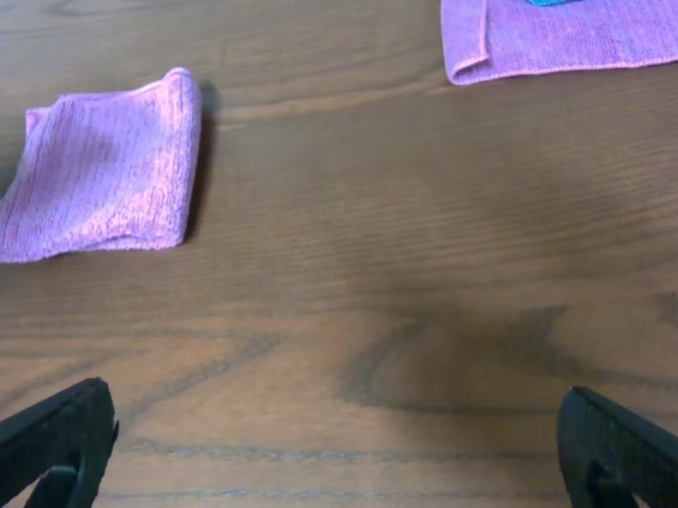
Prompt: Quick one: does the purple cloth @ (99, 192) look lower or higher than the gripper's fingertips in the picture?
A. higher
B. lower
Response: A

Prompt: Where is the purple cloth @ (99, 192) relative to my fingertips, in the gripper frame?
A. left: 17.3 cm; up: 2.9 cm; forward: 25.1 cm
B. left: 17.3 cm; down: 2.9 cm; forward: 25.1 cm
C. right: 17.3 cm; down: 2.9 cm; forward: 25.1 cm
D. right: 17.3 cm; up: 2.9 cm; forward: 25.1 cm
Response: B

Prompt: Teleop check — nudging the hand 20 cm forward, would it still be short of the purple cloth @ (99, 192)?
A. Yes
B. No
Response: A

